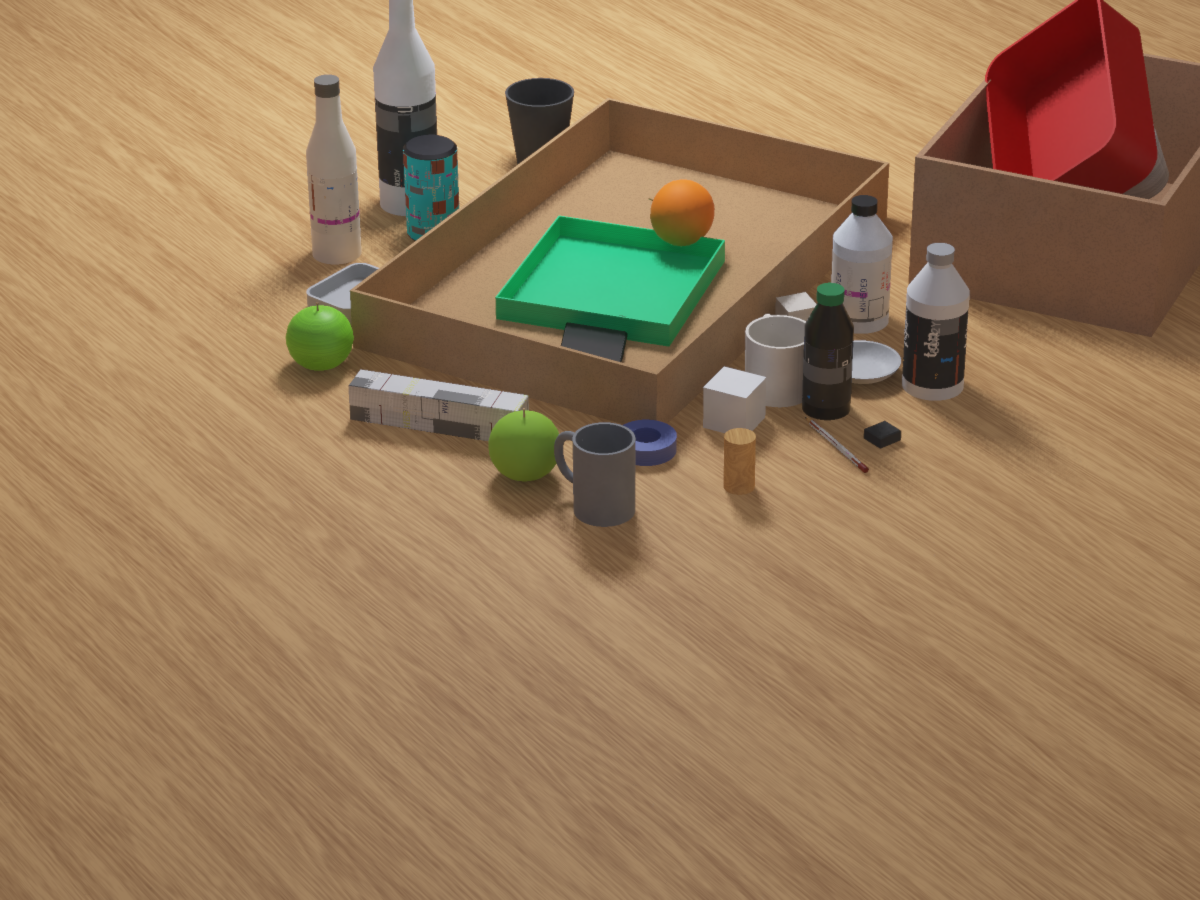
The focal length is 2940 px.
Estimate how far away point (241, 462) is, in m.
3.187
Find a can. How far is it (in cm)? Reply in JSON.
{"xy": [429, 182], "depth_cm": 357.1}
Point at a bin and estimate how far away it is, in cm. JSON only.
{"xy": [1074, 101], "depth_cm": 358.0}
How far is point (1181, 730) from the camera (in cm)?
276.3
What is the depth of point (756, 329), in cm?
329.9
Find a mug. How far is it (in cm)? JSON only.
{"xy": [600, 473], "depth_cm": 303.8}
